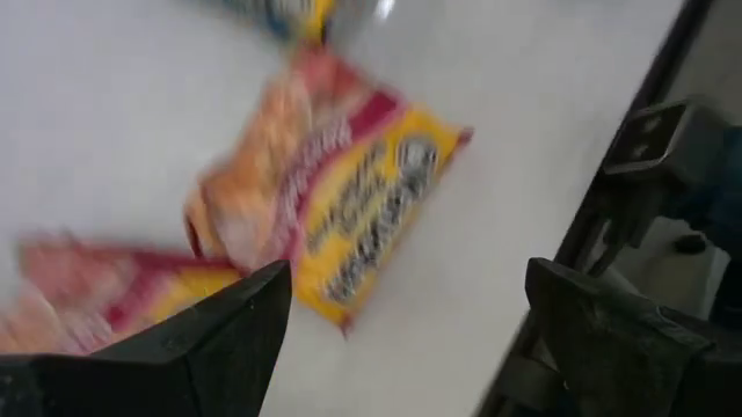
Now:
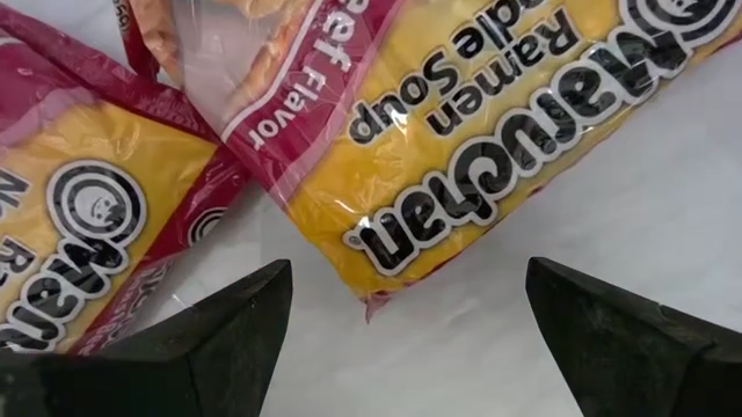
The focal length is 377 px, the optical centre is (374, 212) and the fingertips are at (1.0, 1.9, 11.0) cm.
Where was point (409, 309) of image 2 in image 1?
[368, 326]
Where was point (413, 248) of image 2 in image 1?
[351, 292]
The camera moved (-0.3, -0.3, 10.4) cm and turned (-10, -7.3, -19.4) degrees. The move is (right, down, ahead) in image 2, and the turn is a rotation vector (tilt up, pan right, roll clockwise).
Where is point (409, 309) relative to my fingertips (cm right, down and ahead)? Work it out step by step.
Same point in image 1: (368, 326)
Lens distortion: small
Corrected for the turn = (368, 326) rotated by (10, 7.3, 19.4) degrees = (389, 258)
Parallax in y = 258 - 309 = -51 px
Pixels from centre = 258 - 212 = 46 px
Depth = (focal length · move down - pixels from centre · move ahead) / parallax = (377 · (-0.3) - 46 · 10.4) / (-51) = (-113.1 - 478.4) / (-51) = -591.5 / (-51) = 11.6 cm
Right of the camera = (x - centre x) · depth / focal length = (409 - 374) · 11.6 / 377 = 1.1 cm
Down from the camera = (y - centre y) · depth / focal length = (309 - 212) · 11.6 / 377 = 3.0 cm
From the fingertips = (right, down, depth) - fingertips = (1.1, 3.0, 11.6) - (1.0, 1.9, 11.0) = (0.1, 1.1, 0.6) cm
Between the fingers? maybe
